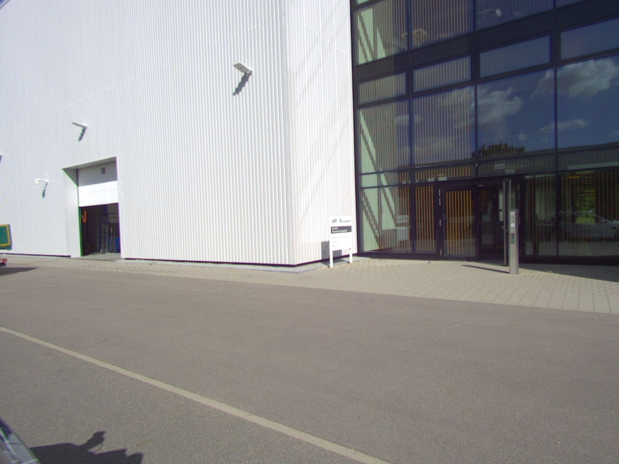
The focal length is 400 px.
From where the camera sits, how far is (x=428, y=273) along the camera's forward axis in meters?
9.98

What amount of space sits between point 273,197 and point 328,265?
264 centimetres

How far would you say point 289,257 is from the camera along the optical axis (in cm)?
1160

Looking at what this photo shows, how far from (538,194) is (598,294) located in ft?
17.2

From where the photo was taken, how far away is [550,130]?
35.9ft

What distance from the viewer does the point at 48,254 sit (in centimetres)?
2091

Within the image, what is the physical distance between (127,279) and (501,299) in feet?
32.7

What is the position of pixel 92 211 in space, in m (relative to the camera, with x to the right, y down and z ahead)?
(-13.16, -1.19, 24.06)

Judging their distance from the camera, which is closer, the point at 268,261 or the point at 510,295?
the point at 510,295

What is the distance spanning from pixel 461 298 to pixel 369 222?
874 cm

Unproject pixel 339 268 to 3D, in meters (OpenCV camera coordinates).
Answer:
(0.88, 1.04, 11.60)

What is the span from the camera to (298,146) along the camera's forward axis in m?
11.7

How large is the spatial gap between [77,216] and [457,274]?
18.8m

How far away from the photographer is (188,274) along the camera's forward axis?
464 inches

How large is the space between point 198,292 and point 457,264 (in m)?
7.45

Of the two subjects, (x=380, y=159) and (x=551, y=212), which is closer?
(x=551, y=212)

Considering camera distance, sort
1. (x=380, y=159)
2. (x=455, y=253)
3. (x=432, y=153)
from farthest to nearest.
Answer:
1. (x=380, y=159)
2. (x=455, y=253)
3. (x=432, y=153)

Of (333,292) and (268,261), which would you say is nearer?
(333,292)

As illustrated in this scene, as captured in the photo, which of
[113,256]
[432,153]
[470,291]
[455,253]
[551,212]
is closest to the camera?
[470,291]

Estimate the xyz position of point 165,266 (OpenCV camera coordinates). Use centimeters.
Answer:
(-508, 119, 1403)

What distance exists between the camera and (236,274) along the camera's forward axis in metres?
11.1

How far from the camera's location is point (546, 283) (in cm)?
795

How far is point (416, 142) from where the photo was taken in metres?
13.3
